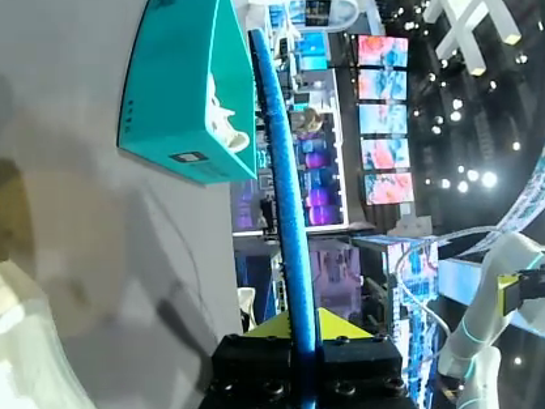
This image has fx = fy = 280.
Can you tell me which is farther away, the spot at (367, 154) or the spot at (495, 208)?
the spot at (367, 154)

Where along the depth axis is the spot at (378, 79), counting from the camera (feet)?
roughly 19 feet

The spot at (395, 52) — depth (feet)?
roughly 18 feet

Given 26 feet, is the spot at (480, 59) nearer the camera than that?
yes

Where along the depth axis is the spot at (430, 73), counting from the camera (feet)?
roughly 16 feet

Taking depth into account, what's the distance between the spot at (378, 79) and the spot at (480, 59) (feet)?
roughly 9 feet

